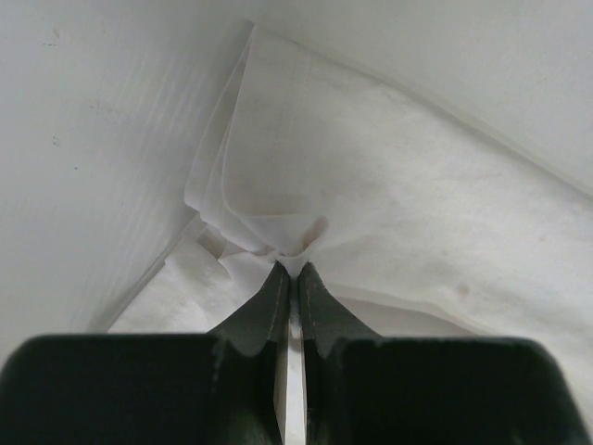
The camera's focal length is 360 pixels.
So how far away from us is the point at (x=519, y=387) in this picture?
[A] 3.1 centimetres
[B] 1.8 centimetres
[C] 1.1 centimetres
A
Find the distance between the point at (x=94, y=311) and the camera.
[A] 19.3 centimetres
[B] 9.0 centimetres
A
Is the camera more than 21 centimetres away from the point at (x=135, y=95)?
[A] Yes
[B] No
B
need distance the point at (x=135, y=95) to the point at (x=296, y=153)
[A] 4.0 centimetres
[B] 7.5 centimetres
B
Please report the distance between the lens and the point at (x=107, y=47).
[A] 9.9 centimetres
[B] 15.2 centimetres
B
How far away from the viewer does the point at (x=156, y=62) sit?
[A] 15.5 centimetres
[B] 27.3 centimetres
A
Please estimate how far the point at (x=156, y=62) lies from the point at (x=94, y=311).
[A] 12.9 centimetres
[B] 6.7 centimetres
A
